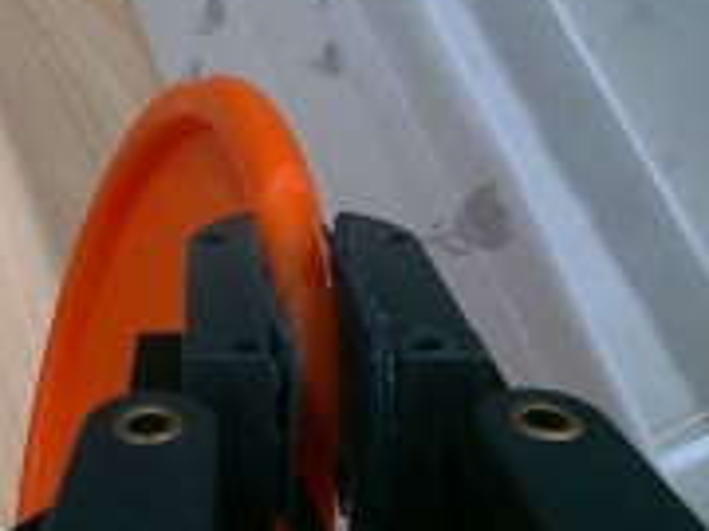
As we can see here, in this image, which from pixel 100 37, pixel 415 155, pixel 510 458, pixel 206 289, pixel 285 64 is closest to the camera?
pixel 510 458

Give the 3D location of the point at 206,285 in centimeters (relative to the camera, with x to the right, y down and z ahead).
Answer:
(-1.6, 0.2, 9.3)

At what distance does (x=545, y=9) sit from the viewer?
55.1 centimetres

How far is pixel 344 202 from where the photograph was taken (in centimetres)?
30.0

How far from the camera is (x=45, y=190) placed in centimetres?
38.4

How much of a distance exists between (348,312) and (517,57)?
0.46 m

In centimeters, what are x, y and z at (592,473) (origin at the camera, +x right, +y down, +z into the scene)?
(1.8, 1.6, 7.0)

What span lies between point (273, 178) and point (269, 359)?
5.3 cm

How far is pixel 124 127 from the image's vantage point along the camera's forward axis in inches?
16.23

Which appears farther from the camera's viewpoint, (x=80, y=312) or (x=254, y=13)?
(x=254, y=13)

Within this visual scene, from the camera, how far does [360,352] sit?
89mm

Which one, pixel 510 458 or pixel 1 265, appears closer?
pixel 510 458

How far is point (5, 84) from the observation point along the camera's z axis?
1.297ft

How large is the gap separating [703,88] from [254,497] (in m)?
0.48

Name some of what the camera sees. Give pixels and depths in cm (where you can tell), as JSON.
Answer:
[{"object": "orange plate", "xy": [175, 234]}, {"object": "white fabric box", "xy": [577, 108], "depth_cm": 53.0}]

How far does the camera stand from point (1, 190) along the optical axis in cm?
37.6

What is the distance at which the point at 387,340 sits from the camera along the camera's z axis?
0.09 metres

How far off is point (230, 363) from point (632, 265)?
1.489ft
